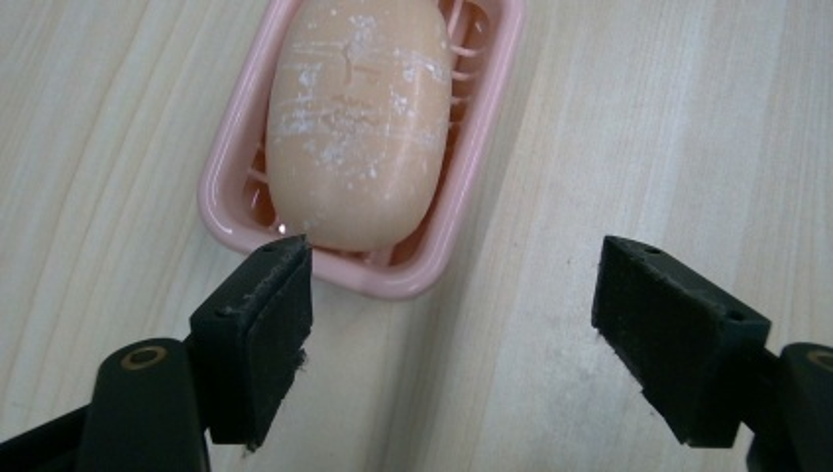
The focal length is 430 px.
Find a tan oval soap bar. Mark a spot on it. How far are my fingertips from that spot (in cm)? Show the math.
Where the fingertips would meet: pixel (453, 264), depth ≈ 11.4 cm
Tan oval soap bar: pixel (356, 130), depth ≈ 12.6 cm
Ahead = object depth - fingertip depth = 12.6 - 11.4 = 1.2 cm
Right of the fingertips ≈ -2.7 cm
Down from the fingertips ≈ -3.9 cm
Distance = √(ahead² + right² + down²) = √(1.2² + (-2.7)² + (-3.9)²) = 4.9 cm
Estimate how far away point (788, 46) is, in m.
0.173
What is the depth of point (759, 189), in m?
0.167
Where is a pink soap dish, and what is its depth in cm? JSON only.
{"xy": [393, 272], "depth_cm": 13.4}
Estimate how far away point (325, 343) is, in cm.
16.3
